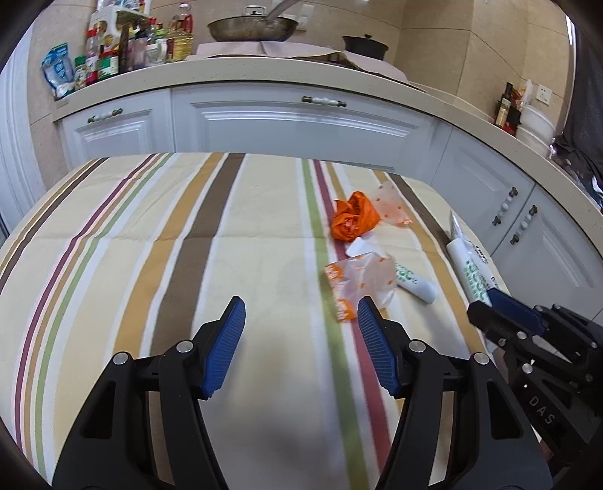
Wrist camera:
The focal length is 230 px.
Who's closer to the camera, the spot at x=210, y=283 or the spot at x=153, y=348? spot at x=153, y=348
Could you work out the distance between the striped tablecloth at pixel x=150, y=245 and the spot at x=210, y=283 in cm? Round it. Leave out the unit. 8
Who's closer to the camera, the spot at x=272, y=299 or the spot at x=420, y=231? spot at x=272, y=299
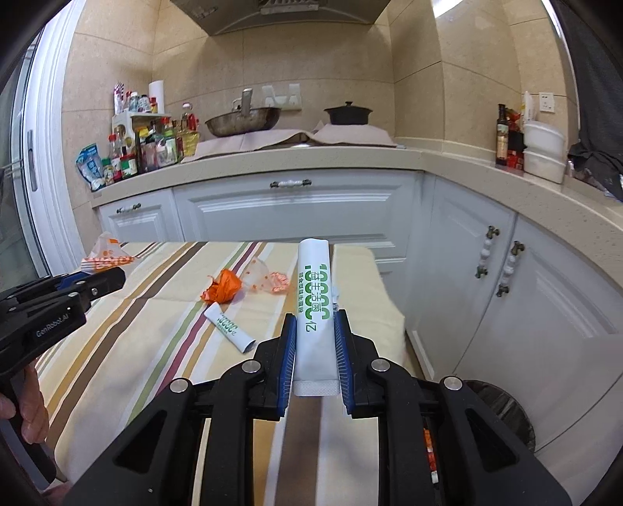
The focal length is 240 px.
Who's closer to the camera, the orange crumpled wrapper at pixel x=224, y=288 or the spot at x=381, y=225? orange crumpled wrapper at pixel x=224, y=288
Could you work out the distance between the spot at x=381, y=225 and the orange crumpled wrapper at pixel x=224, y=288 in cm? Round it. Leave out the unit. 58
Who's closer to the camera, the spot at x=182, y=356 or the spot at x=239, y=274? spot at x=182, y=356
